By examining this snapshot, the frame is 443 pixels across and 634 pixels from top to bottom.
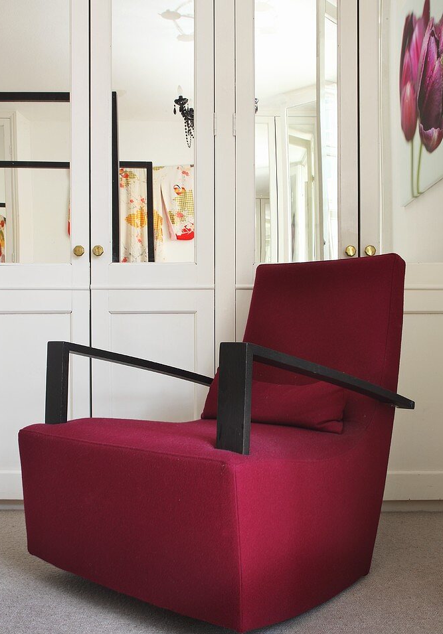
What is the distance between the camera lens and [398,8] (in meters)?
2.35

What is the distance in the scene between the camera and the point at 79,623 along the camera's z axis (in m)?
1.38

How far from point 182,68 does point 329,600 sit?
1.84 meters

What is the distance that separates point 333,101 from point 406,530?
1512mm

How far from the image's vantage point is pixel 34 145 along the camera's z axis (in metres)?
2.37

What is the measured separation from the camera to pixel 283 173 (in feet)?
7.73

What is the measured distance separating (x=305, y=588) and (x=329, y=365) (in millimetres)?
618

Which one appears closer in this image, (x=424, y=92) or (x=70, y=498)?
(x=70, y=498)

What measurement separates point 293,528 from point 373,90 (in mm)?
1671

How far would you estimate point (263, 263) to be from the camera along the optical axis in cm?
237

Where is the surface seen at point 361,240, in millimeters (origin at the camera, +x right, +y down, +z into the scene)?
(507, -276, 2333)

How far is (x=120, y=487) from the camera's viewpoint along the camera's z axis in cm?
136

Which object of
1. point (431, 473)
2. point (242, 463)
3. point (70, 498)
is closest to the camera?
point (242, 463)

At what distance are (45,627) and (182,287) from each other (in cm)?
126

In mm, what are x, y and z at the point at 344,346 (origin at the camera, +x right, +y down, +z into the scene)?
(334, 80, 1751)

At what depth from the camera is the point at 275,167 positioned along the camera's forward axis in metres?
2.36

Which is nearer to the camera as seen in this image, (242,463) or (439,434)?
(242,463)

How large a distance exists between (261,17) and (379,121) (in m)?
0.57

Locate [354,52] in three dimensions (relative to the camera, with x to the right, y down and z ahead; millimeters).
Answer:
(482, -955, 2335)

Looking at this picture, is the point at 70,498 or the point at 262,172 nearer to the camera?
the point at 70,498

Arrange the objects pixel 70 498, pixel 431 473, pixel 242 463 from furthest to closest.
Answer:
pixel 431 473 > pixel 70 498 > pixel 242 463

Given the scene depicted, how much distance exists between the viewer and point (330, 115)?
236 cm

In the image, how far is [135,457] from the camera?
1328 millimetres
